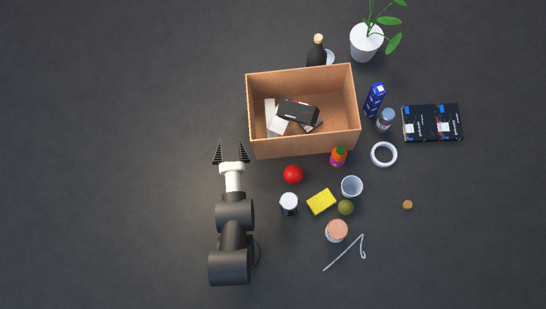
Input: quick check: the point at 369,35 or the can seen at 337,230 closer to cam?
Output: the can seen at 337,230
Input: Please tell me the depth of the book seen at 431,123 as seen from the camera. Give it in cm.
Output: 150 cm
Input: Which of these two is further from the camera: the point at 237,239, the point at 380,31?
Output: the point at 380,31
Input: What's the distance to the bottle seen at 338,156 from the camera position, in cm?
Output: 140 cm
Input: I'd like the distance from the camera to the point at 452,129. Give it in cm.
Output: 149 cm
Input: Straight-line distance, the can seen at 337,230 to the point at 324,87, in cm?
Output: 57 cm
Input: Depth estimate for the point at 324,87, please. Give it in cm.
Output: 154 cm
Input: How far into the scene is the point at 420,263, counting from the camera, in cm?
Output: 138 cm
